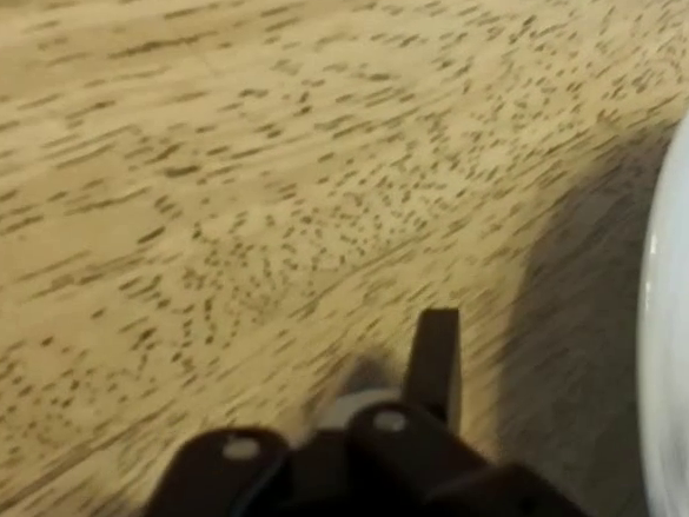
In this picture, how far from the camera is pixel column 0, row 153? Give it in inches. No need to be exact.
about 6 in
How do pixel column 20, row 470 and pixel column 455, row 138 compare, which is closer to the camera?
pixel column 20, row 470
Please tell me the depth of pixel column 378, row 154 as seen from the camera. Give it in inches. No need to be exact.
about 7 in
